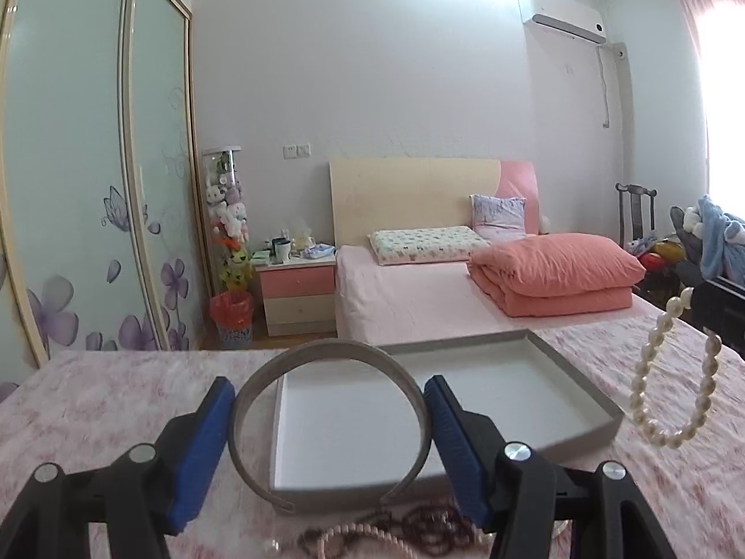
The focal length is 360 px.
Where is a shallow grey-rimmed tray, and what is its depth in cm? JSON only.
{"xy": [346, 430], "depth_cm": 33.0}
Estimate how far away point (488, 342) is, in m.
0.430
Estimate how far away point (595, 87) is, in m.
1.979
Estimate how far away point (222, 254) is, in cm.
218.0
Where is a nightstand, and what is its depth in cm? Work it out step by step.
Pixel: (298, 291)
Edge pixels: (295, 258), (299, 334)
Size in the image = √((299 − 295)² + (334 − 258)²) = 76 px
True size ≈ 46.8 cm
Distance = focal length × true size / size in the image = 360 × 46.8 / 76 = 221.7 cm
